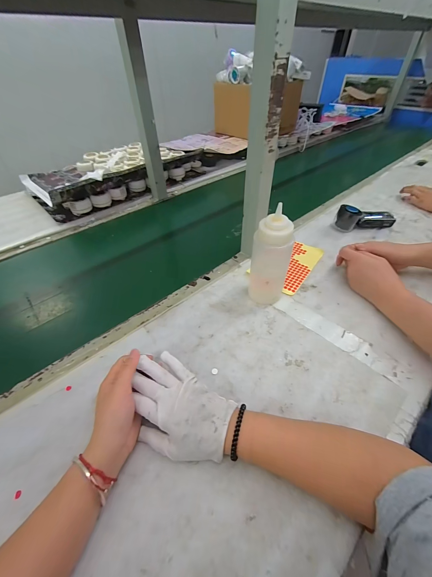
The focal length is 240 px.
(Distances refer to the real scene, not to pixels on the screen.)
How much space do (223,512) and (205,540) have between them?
2.9 cm

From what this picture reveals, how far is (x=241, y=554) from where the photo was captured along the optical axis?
0.775 feet

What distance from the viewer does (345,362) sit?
39.1cm

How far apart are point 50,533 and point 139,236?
83.3 cm

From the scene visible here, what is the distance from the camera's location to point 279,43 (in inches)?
13.40

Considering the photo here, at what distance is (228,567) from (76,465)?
0.606 feet

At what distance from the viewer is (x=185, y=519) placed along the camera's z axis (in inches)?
10.14

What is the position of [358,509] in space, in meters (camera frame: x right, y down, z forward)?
(0.138, 0.213, 0.230)

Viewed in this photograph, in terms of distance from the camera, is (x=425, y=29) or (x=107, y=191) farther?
(x=425, y=29)

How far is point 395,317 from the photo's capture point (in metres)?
0.42

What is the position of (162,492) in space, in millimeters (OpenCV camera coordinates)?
(-62, 235, 275)

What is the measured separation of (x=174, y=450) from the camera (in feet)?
0.93

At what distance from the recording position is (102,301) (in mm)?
644

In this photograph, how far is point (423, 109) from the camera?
6.262 feet

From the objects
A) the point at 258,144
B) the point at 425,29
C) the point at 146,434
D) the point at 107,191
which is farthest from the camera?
the point at 425,29

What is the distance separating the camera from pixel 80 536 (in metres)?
0.23

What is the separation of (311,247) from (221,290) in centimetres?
27.4

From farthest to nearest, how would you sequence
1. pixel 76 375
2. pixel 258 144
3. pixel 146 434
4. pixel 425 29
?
1. pixel 425 29
2. pixel 258 144
3. pixel 76 375
4. pixel 146 434

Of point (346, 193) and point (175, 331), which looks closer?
point (175, 331)

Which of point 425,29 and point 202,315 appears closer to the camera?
point 202,315

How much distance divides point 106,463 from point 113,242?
0.75 m

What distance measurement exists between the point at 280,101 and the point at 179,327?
0.42 meters

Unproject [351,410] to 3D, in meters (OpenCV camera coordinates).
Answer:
(0.191, 0.172, 0.336)
